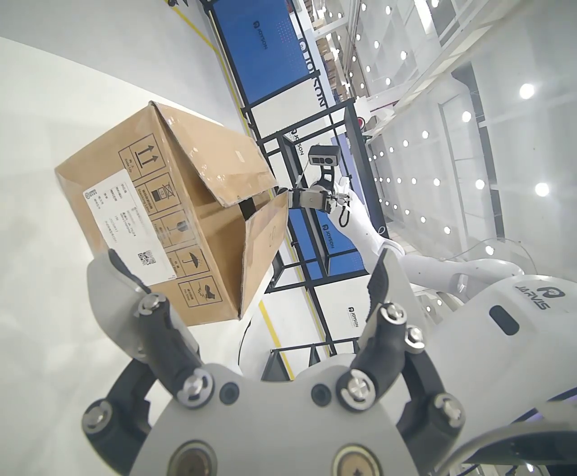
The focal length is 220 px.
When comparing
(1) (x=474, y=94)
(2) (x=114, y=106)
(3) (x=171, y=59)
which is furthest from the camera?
(1) (x=474, y=94)

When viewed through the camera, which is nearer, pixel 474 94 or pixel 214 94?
pixel 214 94

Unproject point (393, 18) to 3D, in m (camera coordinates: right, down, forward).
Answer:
(2.767, -5.265, 4.601)

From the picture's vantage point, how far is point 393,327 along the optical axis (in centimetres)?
7.1

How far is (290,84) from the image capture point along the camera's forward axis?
8.989 feet

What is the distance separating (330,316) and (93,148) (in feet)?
12.649

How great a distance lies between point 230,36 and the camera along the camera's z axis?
106.53 inches

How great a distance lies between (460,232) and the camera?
508.3 cm

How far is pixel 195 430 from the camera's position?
0.049 m

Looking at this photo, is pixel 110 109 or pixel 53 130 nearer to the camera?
pixel 53 130

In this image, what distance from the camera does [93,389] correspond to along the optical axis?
0.207 metres

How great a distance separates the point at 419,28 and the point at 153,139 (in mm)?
6757

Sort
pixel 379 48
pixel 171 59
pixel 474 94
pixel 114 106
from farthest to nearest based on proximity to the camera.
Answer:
1. pixel 379 48
2. pixel 474 94
3. pixel 171 59
4. pixel 114 106

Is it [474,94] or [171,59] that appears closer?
[171,59]

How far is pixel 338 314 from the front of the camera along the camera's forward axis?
358.8 centimetres

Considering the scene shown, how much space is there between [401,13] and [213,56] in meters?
4.977

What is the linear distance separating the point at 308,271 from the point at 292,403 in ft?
10.873

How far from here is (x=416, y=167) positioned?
6026mm

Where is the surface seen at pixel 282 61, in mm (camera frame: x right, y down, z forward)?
(90, -2318, 2665)

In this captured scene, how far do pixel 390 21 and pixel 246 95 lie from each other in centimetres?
490.3

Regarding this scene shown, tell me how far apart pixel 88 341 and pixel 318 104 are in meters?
3.233

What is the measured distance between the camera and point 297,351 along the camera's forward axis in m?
2.403

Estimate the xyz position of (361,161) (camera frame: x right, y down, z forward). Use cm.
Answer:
(39.1, -36.8, 97.0)
